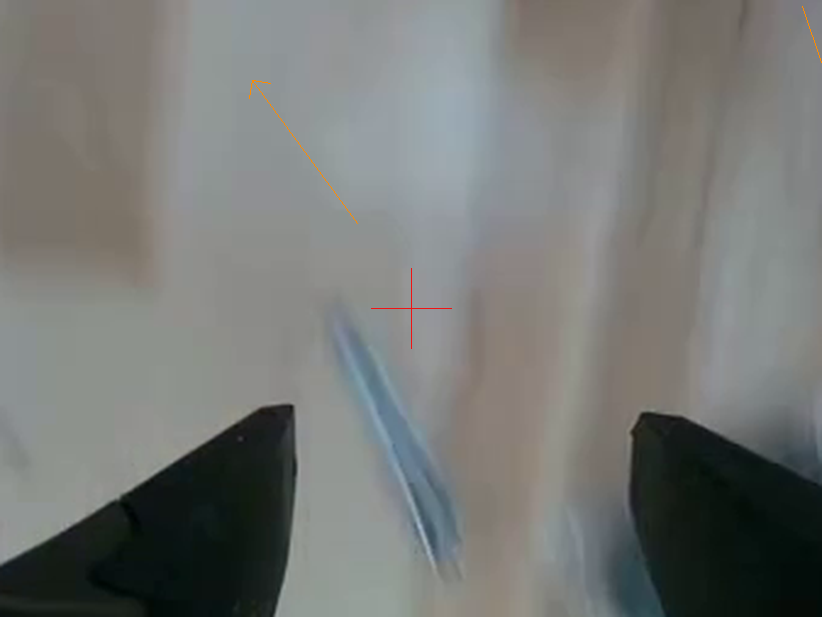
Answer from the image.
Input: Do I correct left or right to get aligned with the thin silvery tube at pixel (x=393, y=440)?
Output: left
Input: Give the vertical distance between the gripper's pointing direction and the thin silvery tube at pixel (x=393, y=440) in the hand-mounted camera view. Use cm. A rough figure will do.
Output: down by 7 cm
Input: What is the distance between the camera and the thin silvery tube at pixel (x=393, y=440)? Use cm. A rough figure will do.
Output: 25 cm
